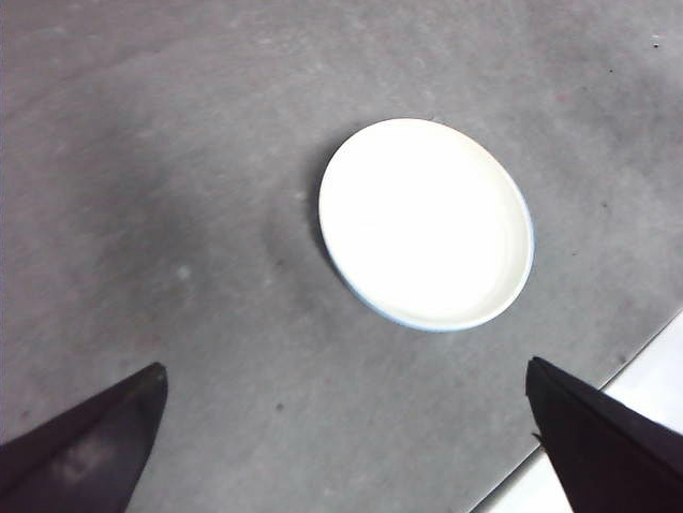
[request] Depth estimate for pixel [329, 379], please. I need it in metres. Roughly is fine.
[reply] ~0.40 metres.
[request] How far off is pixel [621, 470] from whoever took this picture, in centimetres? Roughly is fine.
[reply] ~8 centimetres.
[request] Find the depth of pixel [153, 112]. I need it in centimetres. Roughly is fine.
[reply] ~45 centimetres.
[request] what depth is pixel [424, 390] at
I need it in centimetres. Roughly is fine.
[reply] ~41 centimetres.
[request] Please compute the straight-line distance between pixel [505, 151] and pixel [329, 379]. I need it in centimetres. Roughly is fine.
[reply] ~30 centimetres.
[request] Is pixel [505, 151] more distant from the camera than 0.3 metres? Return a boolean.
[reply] True
